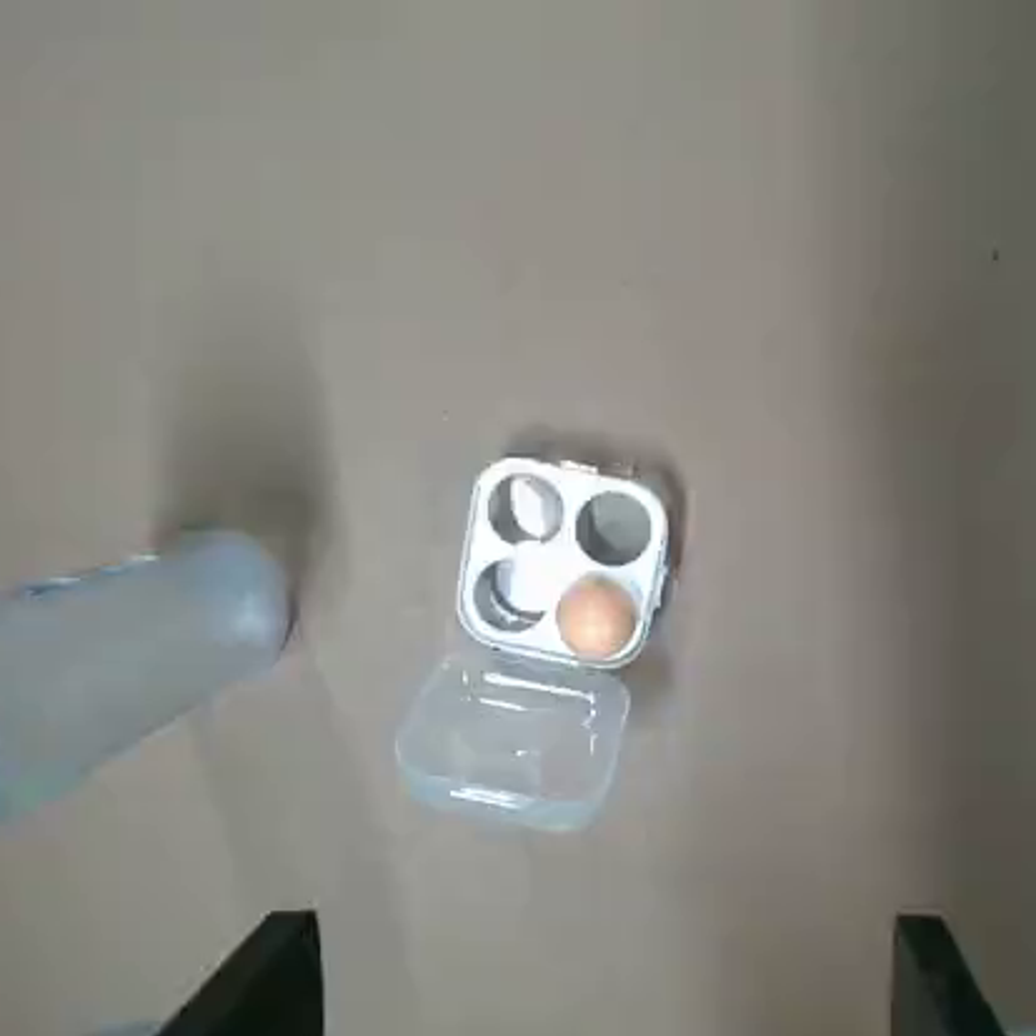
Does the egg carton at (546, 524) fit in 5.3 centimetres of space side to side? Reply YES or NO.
NO
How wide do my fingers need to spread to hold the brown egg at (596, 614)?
4.1 centimetres
